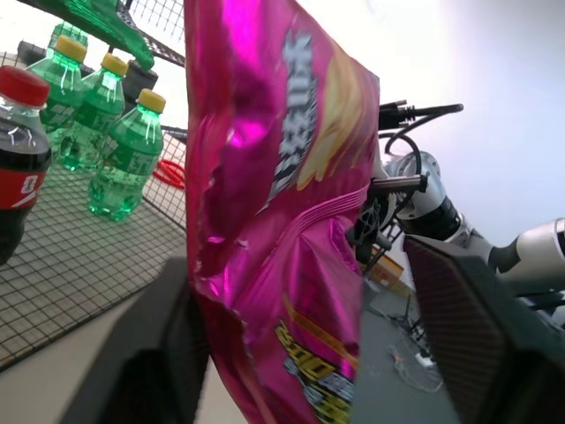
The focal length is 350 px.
- dist the surface at (264, 105) to the surface at (305, 173) (cm): 2.5
- the surface at (305, 173) depth (cm): 8.9
- depth diff the surface at (500, 106) - the surface at (264, 105) (cm): 95.3
- the surface at (64, 291)/the surface at (283, 243) farther from lens: surface at (64, 291)
- range to the surface at (400, 180) (cm): 25.7
- the surface at (268, 34) z distance from camera (cm): 6.8
- Distance (the surface at (64, 291), the surface at (500, 106)) (cm): 118.0
